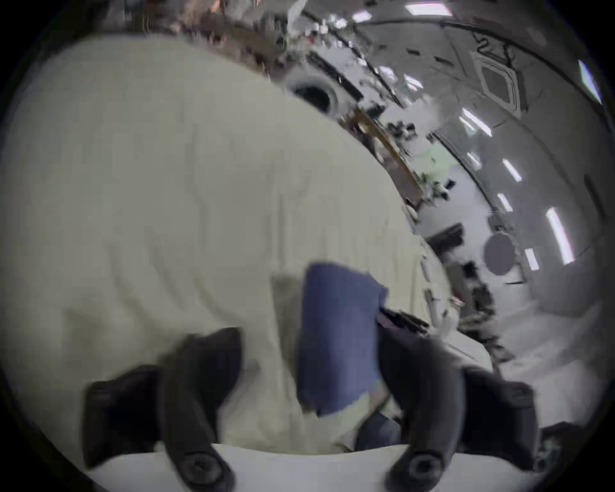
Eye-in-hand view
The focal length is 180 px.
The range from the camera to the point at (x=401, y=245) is 56.6 cm.
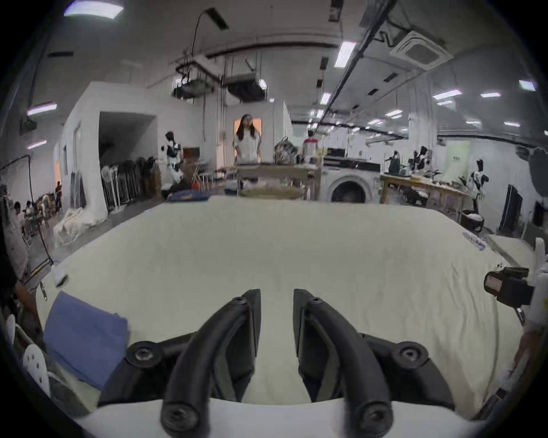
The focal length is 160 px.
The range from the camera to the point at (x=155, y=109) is 315.7 cm.
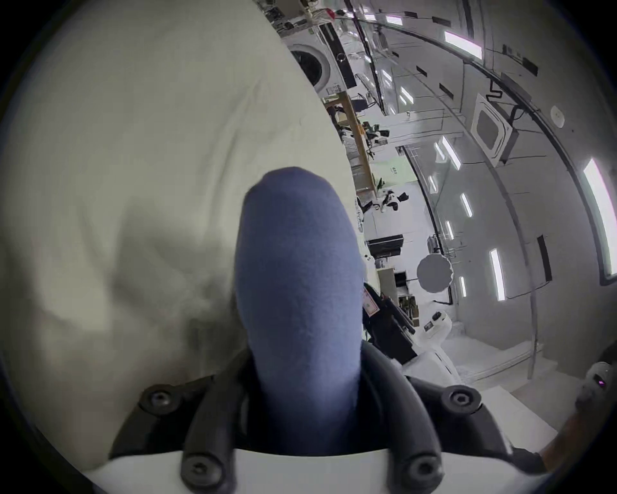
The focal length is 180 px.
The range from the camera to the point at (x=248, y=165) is 18.9 cm.
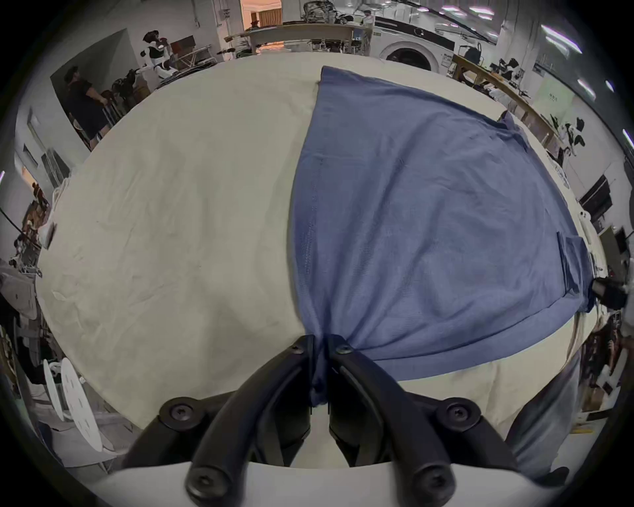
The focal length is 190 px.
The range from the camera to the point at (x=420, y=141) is 19.8 cm.
